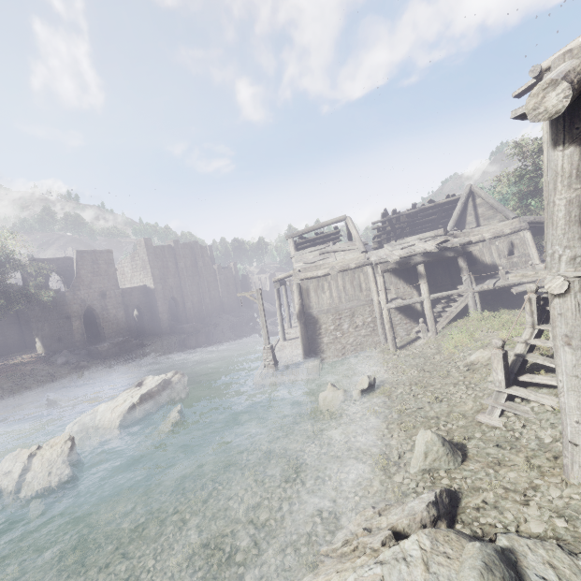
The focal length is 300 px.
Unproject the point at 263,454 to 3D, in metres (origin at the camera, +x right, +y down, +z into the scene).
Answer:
(-0.94, 5.64, 10.31)

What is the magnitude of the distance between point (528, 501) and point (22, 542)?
12.8 meters

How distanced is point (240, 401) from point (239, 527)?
29.7 ft

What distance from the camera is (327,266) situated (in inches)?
772

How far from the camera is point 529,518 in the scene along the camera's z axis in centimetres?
496

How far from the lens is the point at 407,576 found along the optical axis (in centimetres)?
407

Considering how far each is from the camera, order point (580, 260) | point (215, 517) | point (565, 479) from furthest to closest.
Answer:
point (215, 517) → point (565, 479) → point (580, 260)

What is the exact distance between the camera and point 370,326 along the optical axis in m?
19.5

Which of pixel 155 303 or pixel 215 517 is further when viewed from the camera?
pixel 155 303

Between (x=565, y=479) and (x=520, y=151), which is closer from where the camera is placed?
(x=565, y=479)

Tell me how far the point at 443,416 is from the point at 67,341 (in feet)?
110

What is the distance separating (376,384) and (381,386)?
20.5 inches

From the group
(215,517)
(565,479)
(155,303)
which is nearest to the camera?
(565,479)

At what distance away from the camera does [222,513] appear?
7.92 metres

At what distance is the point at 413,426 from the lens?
29.2 feet

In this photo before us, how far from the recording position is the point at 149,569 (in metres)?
6.72

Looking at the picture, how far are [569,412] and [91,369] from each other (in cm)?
3096

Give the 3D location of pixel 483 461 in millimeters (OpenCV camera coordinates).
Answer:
(4203, 3740, 6516)

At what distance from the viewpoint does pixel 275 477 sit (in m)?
8.77

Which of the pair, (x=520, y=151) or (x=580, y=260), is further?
(x=520, y=151)

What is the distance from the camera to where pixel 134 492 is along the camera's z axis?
9.87 metres

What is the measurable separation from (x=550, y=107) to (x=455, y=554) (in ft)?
21.6

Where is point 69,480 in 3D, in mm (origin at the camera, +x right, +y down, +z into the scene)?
(-7619, 6560, 10368)
